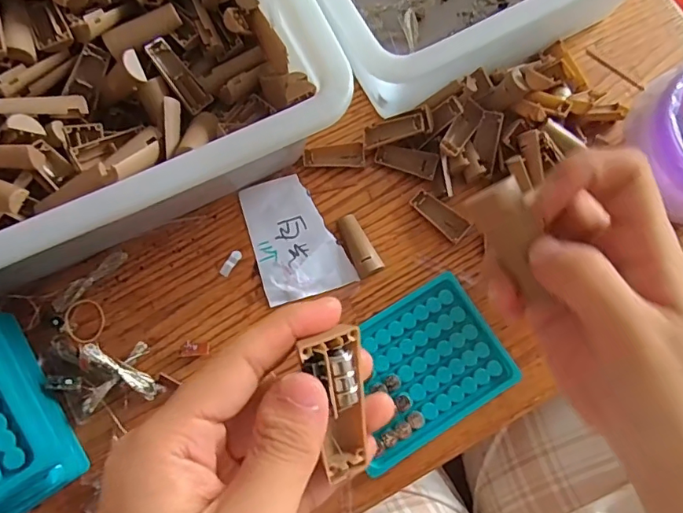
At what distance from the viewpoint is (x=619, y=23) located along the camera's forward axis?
439 millimetres

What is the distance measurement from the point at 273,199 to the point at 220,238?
0.052 m

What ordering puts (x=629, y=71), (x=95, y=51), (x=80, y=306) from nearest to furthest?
(x=95, y=51), (x=80, y=306), (x=629, y=71)

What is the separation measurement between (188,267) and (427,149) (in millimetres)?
211

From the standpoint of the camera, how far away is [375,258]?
0.388m

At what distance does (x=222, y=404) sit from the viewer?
142 millimetres

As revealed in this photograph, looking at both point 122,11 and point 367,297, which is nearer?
point 122,11

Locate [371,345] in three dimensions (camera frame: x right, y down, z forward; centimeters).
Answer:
(2.2, 6.6, 37.6)

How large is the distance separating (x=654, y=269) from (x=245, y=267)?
28.6cm

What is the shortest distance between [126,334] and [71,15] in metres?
0.217

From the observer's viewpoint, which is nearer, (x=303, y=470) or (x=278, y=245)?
(x=303, y=470)

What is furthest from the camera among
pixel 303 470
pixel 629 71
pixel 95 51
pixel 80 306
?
pixel 629 71

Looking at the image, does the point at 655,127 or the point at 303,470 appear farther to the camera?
the point at 655,127

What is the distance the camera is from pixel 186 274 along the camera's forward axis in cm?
39.2

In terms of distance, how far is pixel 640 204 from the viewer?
176 mm

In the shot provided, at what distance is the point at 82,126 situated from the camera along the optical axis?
0.313m

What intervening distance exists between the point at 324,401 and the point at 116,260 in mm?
296

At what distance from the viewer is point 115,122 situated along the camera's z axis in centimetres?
34.3

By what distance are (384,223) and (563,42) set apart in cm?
22.3

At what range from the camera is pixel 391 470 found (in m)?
0.357

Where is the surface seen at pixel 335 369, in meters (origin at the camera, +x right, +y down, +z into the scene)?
(-0.002, 0.035, 0.156)

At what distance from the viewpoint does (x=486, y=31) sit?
34.7 centimetres

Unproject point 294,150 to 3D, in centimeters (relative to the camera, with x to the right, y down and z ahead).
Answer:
(-3.7, -8.4, 40.1)
